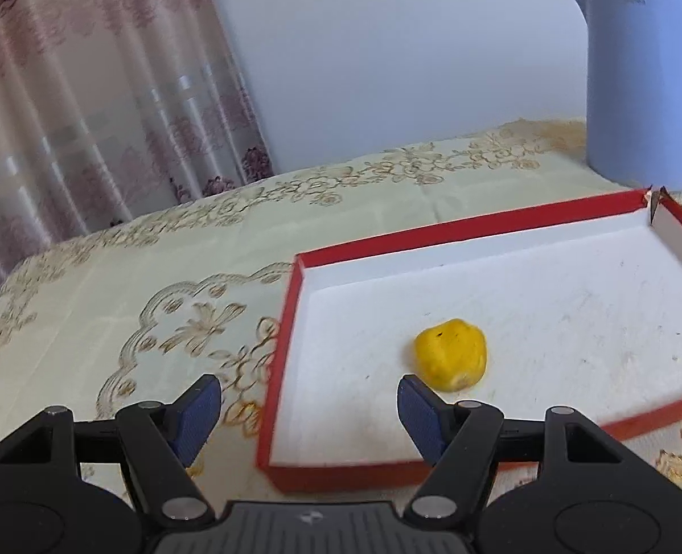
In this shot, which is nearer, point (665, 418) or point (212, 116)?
point (665, 418)

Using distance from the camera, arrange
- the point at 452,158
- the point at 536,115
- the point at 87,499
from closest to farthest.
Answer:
the point at 87,499, the point at 452,158, the point at 536,115

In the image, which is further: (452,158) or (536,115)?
(536,115)

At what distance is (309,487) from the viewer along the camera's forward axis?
194 millimetres

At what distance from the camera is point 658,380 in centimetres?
19.6

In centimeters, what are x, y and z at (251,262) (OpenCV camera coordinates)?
(-8.7, -1.5, 41.2)

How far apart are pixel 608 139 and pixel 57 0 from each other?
104.5cm

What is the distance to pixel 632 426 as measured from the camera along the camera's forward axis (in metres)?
0.16

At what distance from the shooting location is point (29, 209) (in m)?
0.70

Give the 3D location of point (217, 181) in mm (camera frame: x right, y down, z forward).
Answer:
(-361, -282, 1201)

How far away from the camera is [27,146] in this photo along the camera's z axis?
70.0cm

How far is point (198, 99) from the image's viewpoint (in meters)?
1.09

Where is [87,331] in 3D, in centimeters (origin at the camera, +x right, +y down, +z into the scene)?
(-25.7, 5.6, 37.7)

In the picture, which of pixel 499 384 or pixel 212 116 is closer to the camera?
pixel 499 384

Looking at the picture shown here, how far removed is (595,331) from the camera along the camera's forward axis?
0.24 meters

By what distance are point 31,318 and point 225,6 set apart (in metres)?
1.05

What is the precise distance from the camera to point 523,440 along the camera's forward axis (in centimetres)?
8.8

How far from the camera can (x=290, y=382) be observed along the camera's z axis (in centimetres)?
26.3

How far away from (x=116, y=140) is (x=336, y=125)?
62.4 cm

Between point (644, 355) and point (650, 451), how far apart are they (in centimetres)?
6.8

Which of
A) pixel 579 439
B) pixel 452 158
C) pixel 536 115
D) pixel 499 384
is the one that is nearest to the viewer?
pixel 579 439

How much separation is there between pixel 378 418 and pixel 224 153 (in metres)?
1.12

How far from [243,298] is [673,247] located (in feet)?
1.22
